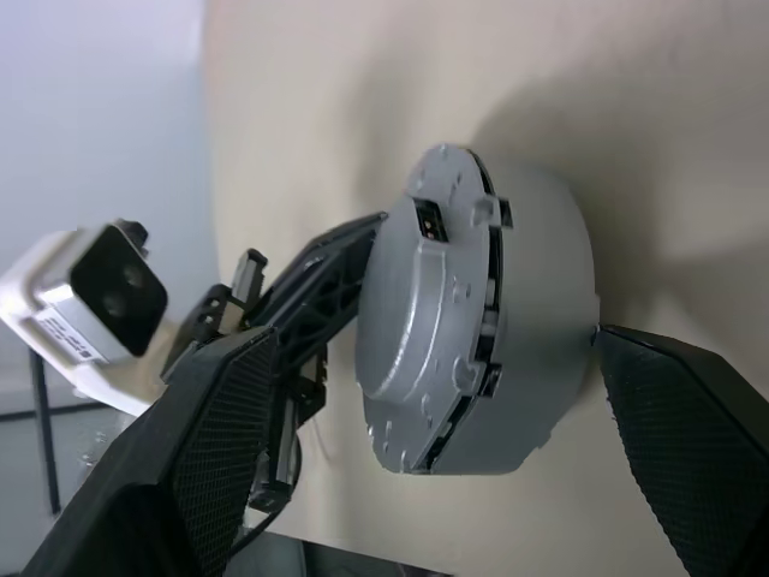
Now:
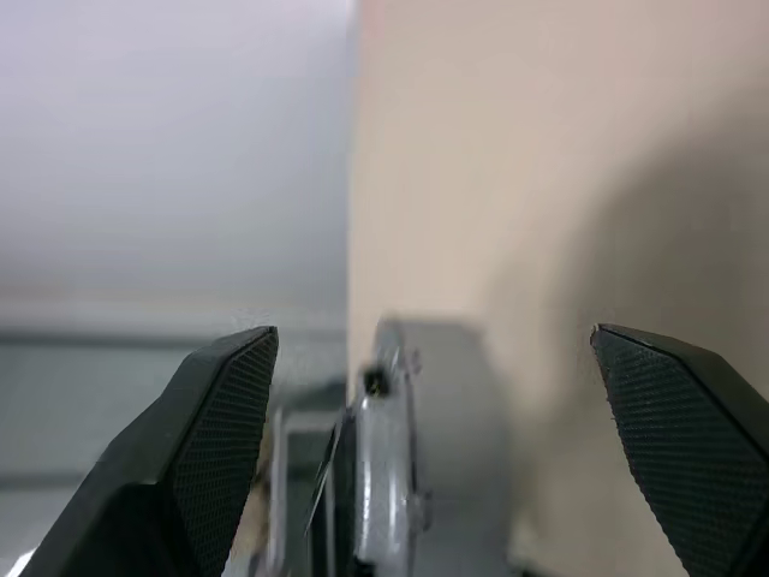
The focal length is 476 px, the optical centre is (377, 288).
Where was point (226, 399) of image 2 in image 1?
on the gripper
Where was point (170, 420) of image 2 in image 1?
on the gripper
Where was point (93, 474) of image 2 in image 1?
on the gripper
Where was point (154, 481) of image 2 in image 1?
on the gripper
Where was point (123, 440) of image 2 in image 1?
on the gripper
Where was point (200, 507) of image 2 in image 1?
on the gripper
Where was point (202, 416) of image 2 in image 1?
on the gripper
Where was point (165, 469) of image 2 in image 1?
on the gripper
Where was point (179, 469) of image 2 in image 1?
on the gripper
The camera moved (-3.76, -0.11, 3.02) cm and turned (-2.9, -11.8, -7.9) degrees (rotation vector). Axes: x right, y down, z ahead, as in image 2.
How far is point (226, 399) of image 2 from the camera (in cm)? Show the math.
Same point in image 1: it moves with the camera, so can't triangulate
Estimated depth ~ 7.3 cm
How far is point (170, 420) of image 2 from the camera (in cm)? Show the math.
Same point in image 1: it moves with the camera, so can't triangulate
Estimated depth ~ 6.4 cm
